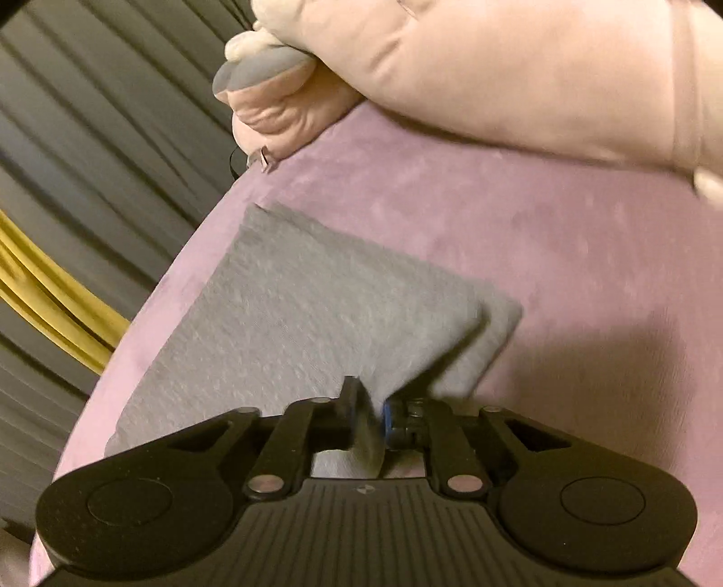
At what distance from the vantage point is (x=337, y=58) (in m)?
0.23

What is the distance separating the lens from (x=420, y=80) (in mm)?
190

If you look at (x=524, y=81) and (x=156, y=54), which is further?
(x=156, y=54)

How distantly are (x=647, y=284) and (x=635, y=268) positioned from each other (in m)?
0.01

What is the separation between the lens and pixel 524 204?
0.589 feet

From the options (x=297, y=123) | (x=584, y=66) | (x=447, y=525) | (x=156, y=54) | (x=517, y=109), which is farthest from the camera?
(x=156, y=54)

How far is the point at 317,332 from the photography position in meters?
0.21

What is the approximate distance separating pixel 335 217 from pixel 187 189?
45.20 inches

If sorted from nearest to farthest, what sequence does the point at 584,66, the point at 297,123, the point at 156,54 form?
the point at 584,66 → the point at 297,123 → the point at 156,54

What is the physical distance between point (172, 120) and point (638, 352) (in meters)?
1.39

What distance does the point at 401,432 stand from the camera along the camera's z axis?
92 millimetres

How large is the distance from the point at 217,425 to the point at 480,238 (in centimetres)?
16.4

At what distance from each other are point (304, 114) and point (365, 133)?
0.09 meters

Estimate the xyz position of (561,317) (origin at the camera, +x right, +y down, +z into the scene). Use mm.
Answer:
(90, 5, 138)

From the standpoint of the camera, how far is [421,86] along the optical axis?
19.5cm

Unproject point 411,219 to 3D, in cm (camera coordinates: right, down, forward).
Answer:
(2.9, -5.8, 21.7)

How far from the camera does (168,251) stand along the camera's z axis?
113.8 centimetres

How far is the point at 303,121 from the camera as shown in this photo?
34.8cm

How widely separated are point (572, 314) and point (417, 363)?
0.257ft

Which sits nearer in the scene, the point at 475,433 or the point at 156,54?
the point at 475,433

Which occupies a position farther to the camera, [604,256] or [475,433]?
[604,256]

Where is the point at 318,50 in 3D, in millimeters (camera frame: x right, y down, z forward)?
(-45, -233, 238)

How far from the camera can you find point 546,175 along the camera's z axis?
0.18m
